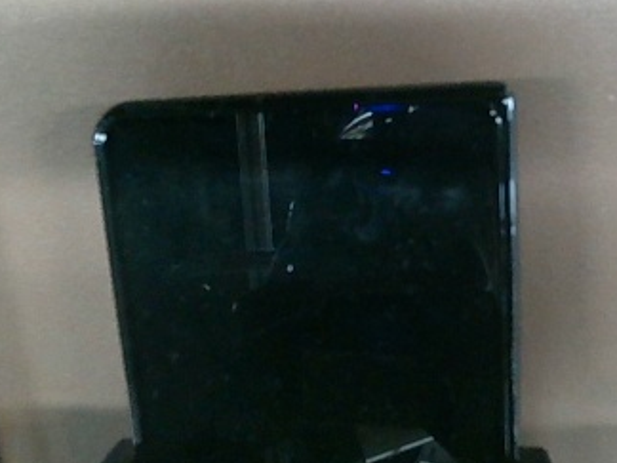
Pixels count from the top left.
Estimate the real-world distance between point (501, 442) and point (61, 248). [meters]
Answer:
0.090 m
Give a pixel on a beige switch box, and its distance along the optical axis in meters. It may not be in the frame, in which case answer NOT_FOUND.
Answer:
NOT_FOUND
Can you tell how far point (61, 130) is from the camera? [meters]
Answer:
0.141 m
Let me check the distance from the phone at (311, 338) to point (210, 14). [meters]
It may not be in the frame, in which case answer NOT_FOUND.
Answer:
0.059 m
